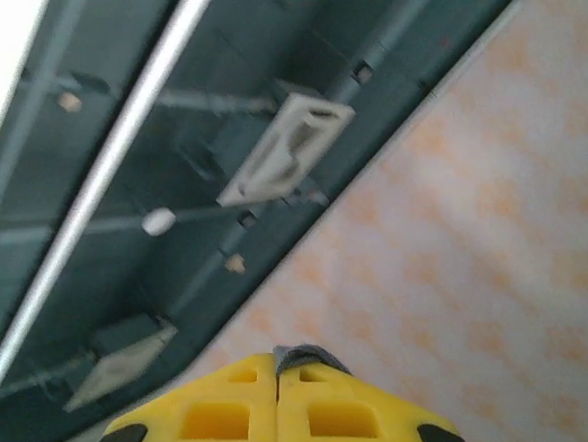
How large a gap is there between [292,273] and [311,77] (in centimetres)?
299.1

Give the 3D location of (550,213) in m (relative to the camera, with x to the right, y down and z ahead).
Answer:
(0.323, -0.009, 0.561)

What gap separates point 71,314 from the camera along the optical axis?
3.847 metres

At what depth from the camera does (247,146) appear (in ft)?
9.318

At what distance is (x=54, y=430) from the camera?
4.055 m

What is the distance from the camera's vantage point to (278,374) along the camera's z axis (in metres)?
0.080

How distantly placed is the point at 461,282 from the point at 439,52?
333.4cm

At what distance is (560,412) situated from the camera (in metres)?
0.579

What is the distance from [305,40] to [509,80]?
3173 mm

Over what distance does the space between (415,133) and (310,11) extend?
3.108 metres

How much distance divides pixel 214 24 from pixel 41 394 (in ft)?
12.217

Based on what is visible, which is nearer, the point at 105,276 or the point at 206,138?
the point at 206,138

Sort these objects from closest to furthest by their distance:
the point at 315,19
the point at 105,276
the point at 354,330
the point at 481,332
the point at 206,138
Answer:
the point at 481,332, the point at 354,330, the point at 206,138, the point at 315,19, the point at 105,276

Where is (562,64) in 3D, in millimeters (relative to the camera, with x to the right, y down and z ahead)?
(327, -190, 536)

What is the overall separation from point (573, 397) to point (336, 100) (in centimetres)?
307.3

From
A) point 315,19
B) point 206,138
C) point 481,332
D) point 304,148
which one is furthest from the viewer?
point 315,19

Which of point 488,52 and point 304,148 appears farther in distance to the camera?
point 304,148

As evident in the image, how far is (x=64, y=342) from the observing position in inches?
153.12

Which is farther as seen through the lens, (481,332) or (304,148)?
(304,148)

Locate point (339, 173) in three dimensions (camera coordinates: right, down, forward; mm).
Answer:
(401, -425, 3907)

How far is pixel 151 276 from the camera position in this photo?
4130mm

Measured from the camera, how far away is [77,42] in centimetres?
207.6

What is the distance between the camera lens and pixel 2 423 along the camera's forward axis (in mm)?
3793
